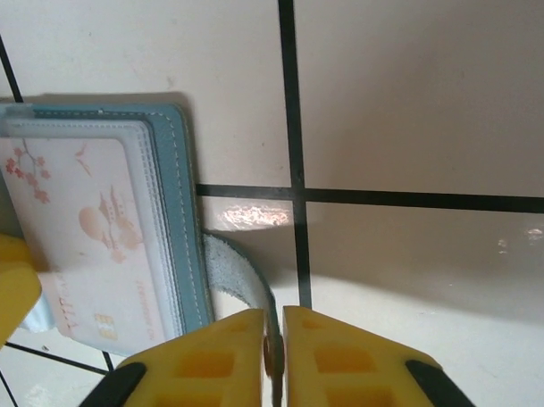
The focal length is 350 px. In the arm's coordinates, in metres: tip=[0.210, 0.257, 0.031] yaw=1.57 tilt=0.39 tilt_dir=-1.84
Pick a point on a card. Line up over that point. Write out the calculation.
Card: pixel (71, 187)
Spot straight below the gripper: (296, 284)
Error right in the image ≈ -0.075 m
Error up in the image ≈ 0.028 m
Image right, in the arm's axes = (cos(yaw), sin(yaw)) = (cos(1.57), sin(1.57)) = (0.001, 1.000)
Image up, in the arm's axes = (-sin(yaw), cos(yaw)) = (-1.000, 0.001)
Move = error right · image right + error up · image up = -0.075 · (0.001, 1.000) + 0.028 · (-1.000, 0.001) = (-0.028, -0.075) m
Target = tip + move = (0.210, 0.257) + (-0.028, -0.075) = (0.182, 0.182) m
Length of the move = √((-0.028)² + (-0.075)²) = 0.080 m
Lined up before moving (within 0.02 m)? 0.080 ≥ 0.02, so no
